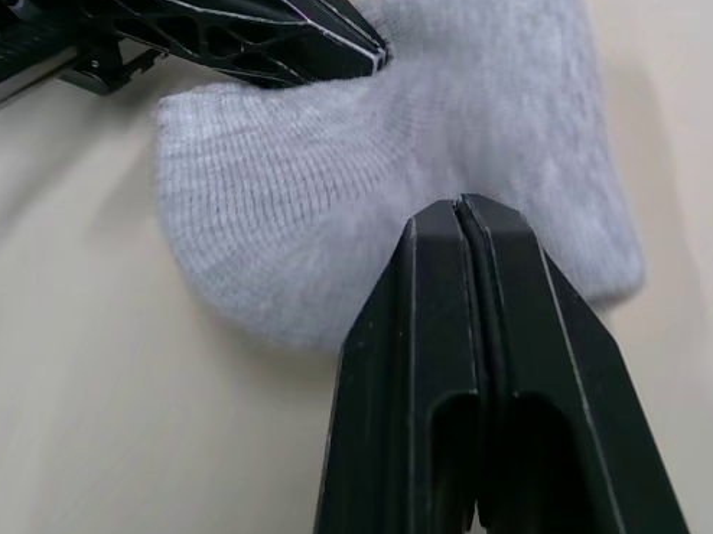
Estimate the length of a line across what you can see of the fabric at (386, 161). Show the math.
True span ≈ 8.9 cm
Opposite edges: (160, 213), (602, 113)
Apparent span = √((602 - 160)² + (213 - 113)²) = 453 px
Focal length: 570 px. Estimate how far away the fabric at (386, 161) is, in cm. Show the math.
Distance from the camera = focal length × true span / apparent span = 570 × 8.9 / 453 = 11.2 cm
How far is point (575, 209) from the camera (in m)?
0.103
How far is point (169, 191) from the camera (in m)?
0.112
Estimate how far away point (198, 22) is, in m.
0.127
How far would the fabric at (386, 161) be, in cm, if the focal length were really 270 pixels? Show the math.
Distance from the camera = focal length × true span / apparent span = 270 × 8.9 / 453 = 5.3 cm
